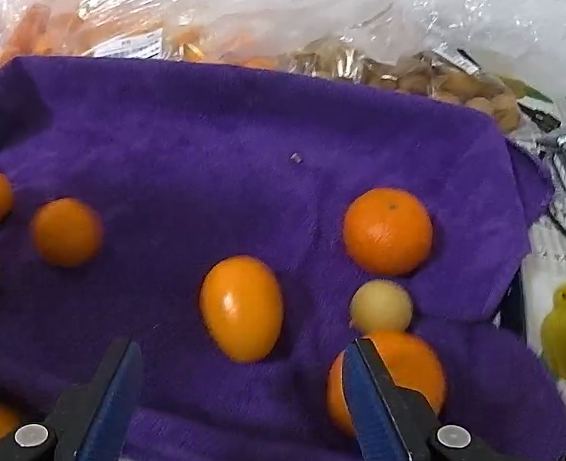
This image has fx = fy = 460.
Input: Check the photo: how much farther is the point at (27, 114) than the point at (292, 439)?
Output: Just about 11.2cm.
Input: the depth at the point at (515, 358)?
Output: Depth: 15.0cm.
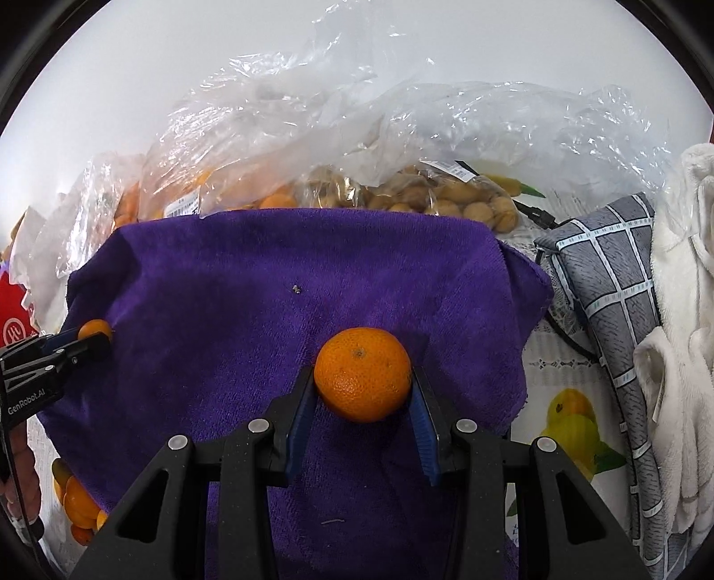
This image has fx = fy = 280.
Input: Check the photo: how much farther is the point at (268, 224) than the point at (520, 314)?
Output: Just about 2.4cm.
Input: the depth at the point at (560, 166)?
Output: Depth: 11.9cm.
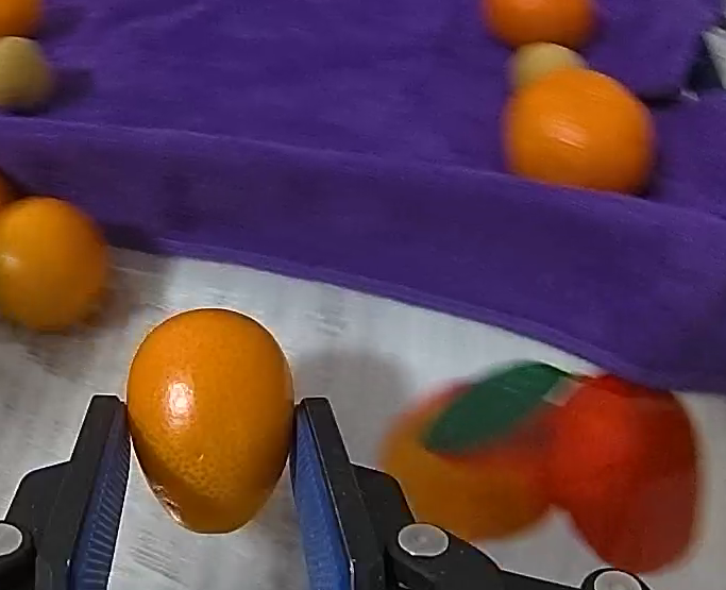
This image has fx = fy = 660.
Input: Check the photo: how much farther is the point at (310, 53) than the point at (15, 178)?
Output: Just about 6.3cm.
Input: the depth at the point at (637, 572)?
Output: Depth: 13.3cm.
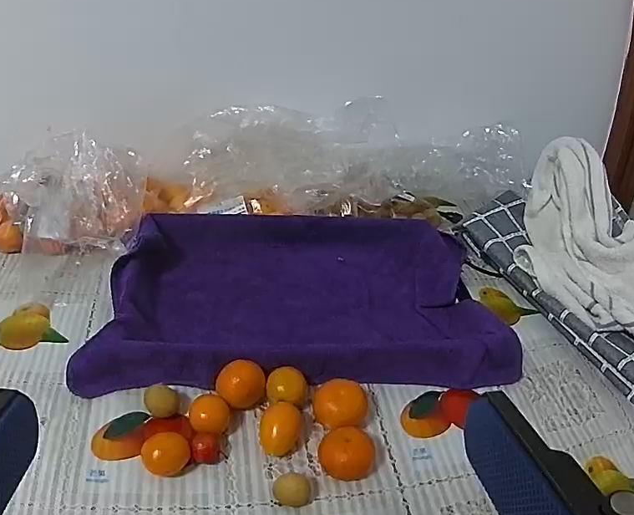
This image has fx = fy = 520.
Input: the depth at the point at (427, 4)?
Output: Depth: 58.8cm.
